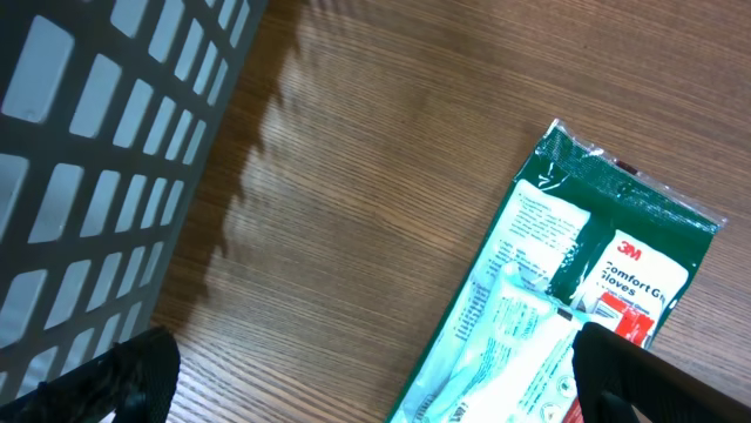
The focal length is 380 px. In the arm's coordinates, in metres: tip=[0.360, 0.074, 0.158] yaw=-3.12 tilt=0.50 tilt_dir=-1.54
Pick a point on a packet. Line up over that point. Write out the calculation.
Packet: pixel (601, 236)
Going straight down, the gripper lands at: (375, 271)
Error right in the image ~ 0.151 m
Error up in the image ~ 0.025 m
Image right, in the arm's axes = (cos(yaw), sin(yaw)) = (cos(-3.12), sin(-3.12)) = (-1.000, -0.022)
Image up, in the arm's axes = (-sin(yaw), cos(yaw)) = (0.022, -1.000)
Move = error right * image right + error up * image up = 0.151 * (-1.000, -0.022) + 0.025 * (0.022, -1.000) = (-0.150, -0.028) m
Target = tip + move = (0.360, 0.074) + (-0.150, -0.028) = (0.210, 0.046) m
Length of the move = sqrt((-0.150)**2 + (-0.028)**2) = 0.153 m
Lined up before moving (within 0.02 m)? 0.153 >= 0.02, so no
